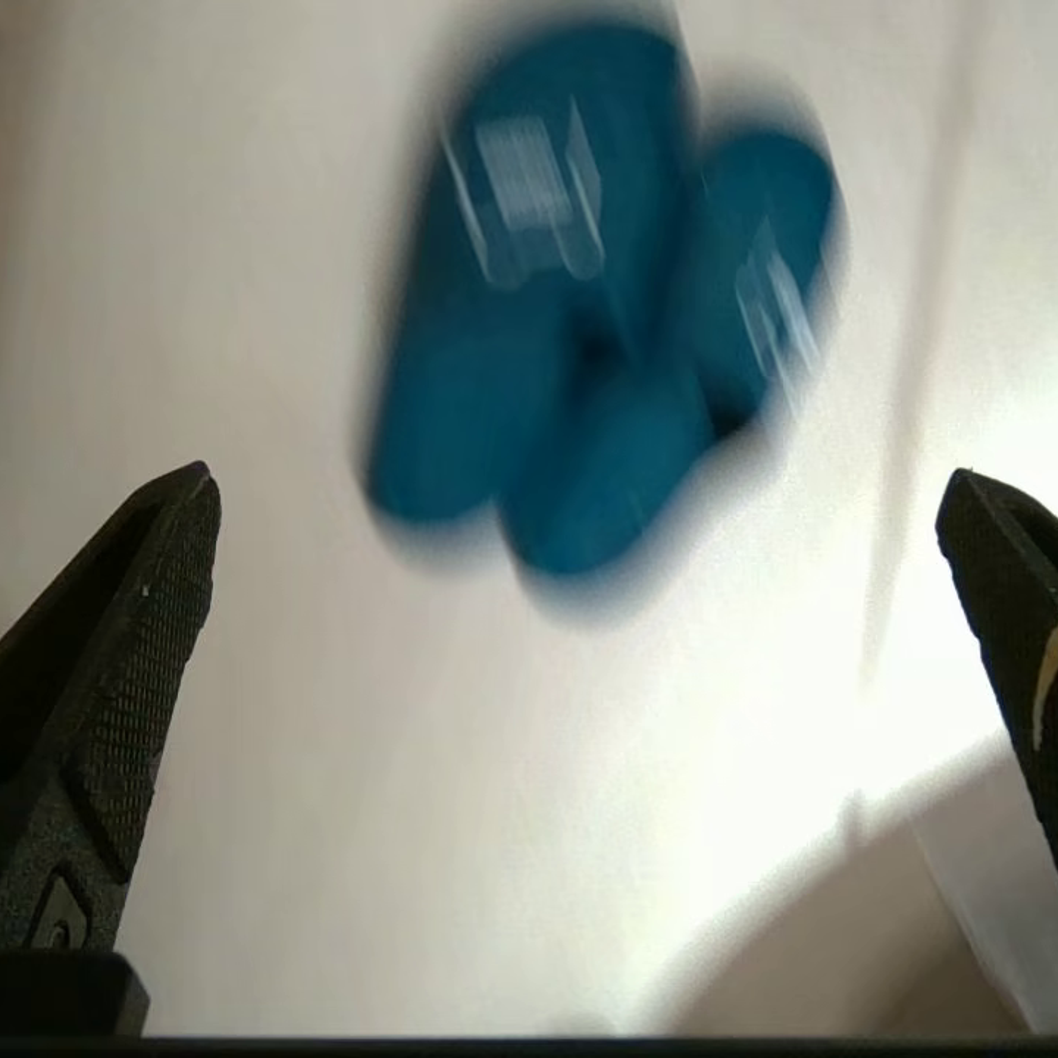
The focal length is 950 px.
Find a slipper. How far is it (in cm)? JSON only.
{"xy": [556, 178], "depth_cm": 42.6}
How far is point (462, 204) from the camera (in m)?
0.425
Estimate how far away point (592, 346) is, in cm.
46.2
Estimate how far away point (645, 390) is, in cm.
47.6
